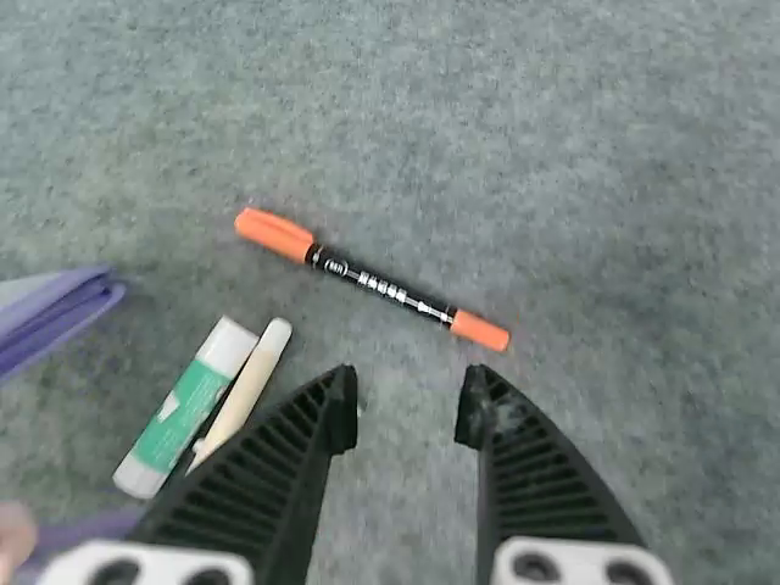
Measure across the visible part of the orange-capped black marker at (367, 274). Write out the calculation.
Actual size ≈ 13.9 cm
Opposite edges: (238, 216), (510, 339)
Apparent size = √((510 − 238)² + (339 − 216)²) = 299 px
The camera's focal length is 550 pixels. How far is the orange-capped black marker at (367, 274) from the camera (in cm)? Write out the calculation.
Distance = focal length × actual size ÷ apparent size = 550 × 13.9 ÷ 299 = 25.6 cm
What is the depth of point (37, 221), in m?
0.283
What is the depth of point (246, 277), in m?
0.266
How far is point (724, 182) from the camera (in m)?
0.259
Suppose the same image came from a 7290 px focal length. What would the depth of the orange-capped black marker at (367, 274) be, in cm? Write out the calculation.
Distance = focal length × actual size ÷ apparent size = 7290 × 13.9 ÷ 299 = 338.9 cm
